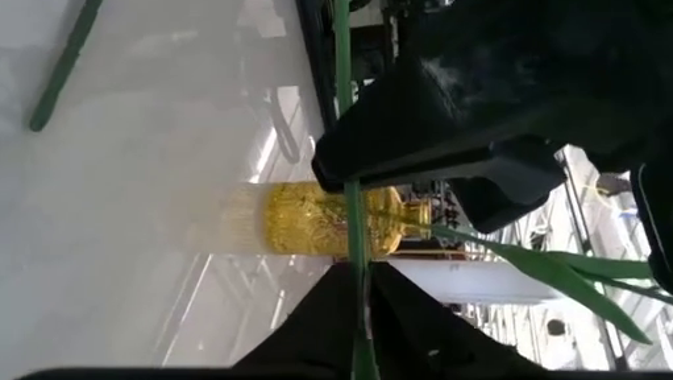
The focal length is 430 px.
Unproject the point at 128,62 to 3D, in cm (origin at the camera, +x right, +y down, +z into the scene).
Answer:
(-9.4, -5.7, 19.1)

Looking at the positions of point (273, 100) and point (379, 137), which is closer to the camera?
point (379, 137)

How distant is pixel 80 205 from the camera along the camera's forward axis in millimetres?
162

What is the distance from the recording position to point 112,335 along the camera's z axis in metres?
0.176

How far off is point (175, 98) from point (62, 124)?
78 millimetres

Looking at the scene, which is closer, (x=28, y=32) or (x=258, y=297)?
(x=28, y=32)

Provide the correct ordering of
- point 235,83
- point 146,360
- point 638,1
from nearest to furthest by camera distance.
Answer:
point 638,1 → point 146,360 → point 235,83

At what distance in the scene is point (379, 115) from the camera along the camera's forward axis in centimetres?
11.4

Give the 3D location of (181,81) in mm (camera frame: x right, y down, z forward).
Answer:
(-85, -59, 232)

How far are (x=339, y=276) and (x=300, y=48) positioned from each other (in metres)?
0.383

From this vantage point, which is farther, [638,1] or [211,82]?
[211,82]

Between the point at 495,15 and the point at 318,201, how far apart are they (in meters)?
0.248

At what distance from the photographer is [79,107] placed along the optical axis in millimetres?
163

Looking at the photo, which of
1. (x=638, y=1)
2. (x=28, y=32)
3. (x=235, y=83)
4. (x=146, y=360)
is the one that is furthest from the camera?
(x=235, y=83)

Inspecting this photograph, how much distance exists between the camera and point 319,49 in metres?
0.463

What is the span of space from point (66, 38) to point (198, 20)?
0.104 m

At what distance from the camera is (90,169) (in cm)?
16.8

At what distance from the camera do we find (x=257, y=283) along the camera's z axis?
33.0cm

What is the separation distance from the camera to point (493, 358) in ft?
0.196

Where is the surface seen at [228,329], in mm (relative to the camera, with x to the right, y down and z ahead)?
(-73, 94, 282)

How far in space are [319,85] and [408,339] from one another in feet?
1.477

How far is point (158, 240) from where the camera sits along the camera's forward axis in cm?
21.0

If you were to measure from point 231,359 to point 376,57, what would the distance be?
0.336m
